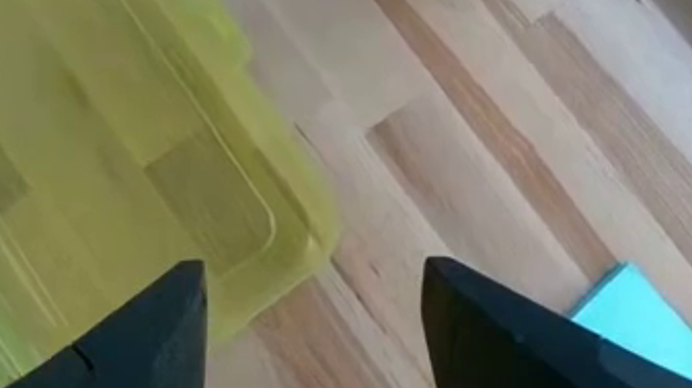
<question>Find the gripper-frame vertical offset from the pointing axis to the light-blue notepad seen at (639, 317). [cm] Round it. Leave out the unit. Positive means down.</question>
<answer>+11</answer>
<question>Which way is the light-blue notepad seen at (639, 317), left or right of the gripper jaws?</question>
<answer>right</answer>
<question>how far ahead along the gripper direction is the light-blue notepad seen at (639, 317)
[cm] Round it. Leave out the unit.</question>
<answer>16</answer>
